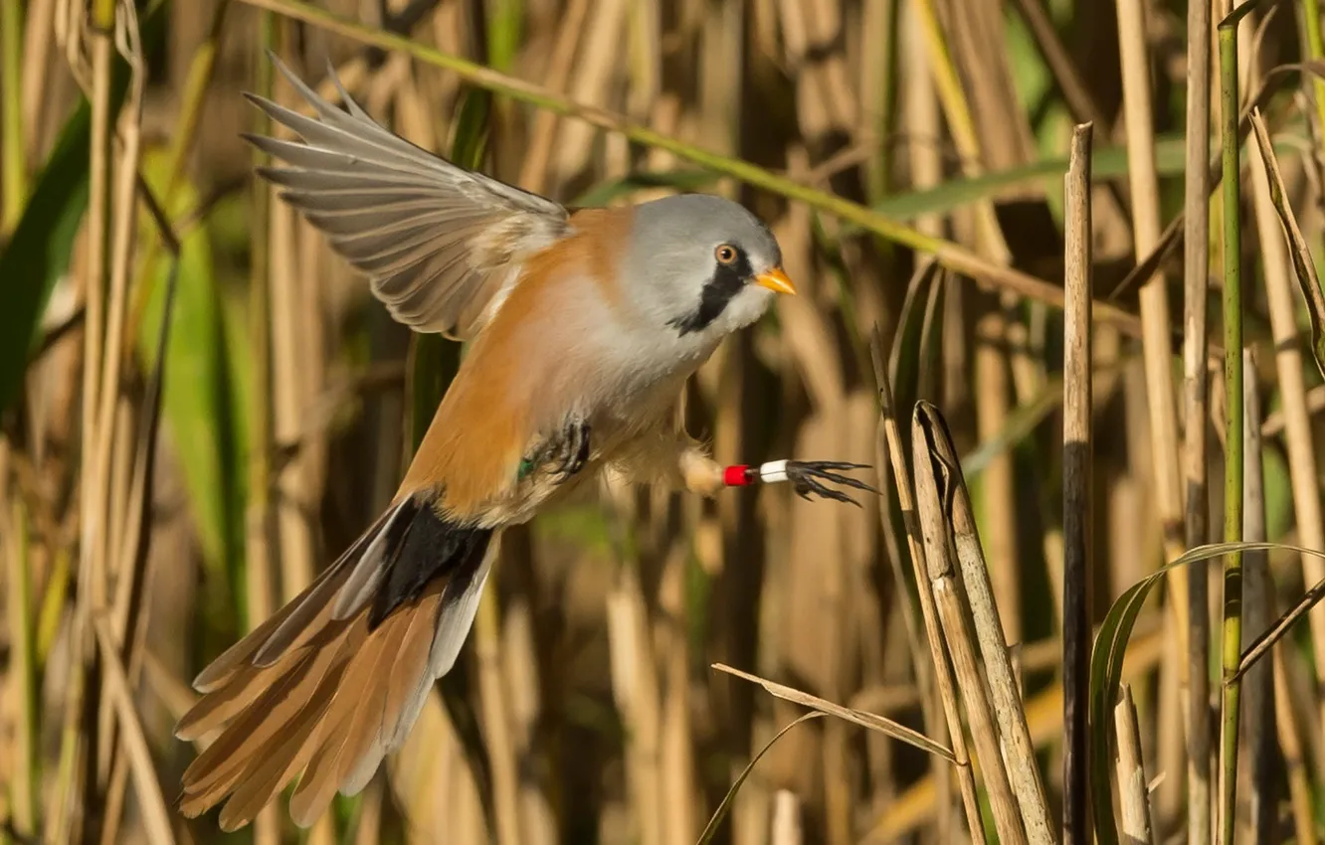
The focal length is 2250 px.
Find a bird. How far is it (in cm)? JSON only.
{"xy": [487, 435], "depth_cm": 45.8}
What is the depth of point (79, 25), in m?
0.440
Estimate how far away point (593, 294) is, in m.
0.448
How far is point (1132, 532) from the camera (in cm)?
51.4
